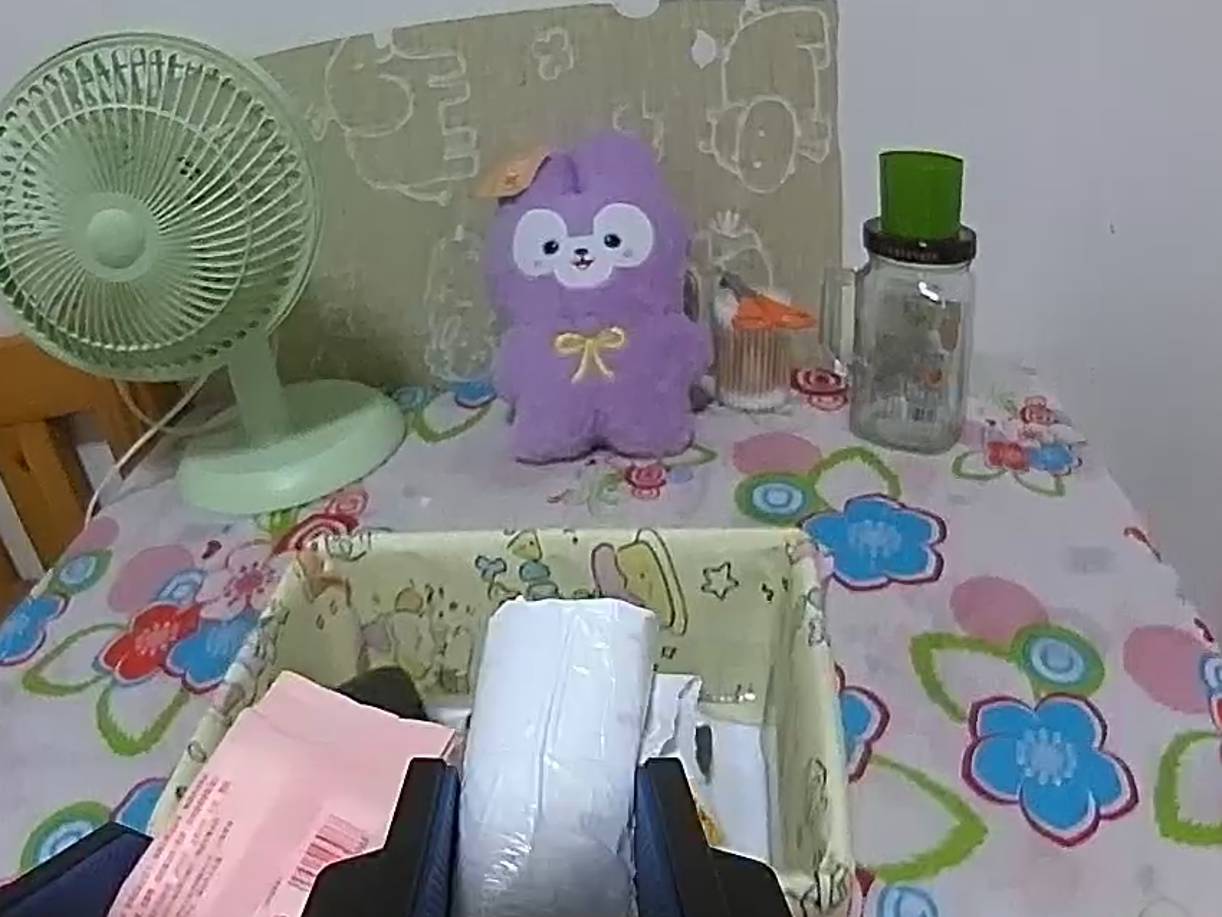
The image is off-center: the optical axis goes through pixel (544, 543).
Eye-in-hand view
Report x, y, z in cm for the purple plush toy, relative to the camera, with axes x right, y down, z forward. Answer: (3.6, -12.5, 53.4)
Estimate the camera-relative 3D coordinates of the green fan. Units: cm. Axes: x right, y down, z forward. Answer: (-21.0, -20.4, 40.3)
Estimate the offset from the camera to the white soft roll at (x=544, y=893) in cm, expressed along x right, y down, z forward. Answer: (0.0, 4.2, 10.7)
